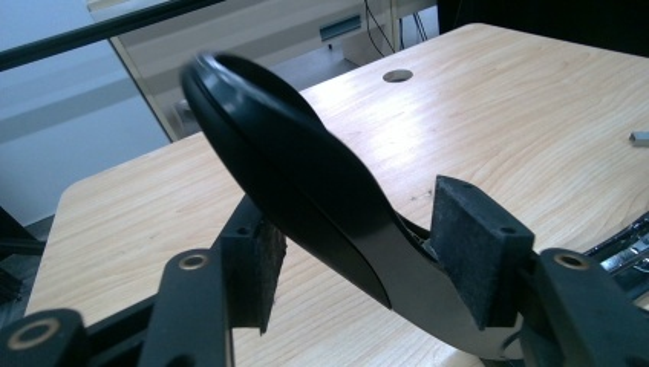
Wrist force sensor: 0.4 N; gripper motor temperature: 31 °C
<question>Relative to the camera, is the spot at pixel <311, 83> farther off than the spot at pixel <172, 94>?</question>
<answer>yes</answer>
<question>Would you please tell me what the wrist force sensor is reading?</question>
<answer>The wrist force sensor is reading 0.4 N.</answer>
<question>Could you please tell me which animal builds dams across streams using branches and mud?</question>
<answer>The beaver</answer>
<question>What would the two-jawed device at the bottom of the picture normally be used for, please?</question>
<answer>Gripping and holding objects</answer>
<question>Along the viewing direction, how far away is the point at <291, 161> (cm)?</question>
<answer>6.6 cm</answer>
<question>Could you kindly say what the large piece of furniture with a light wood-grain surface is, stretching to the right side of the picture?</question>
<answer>A table or desk</answer>
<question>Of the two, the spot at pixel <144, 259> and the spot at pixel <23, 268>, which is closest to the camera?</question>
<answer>the spot at pixel <144, 259></answer>
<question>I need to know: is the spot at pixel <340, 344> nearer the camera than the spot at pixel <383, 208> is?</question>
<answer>no</answer>
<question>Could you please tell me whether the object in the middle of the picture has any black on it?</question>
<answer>Yes, part of it is black.</answer>
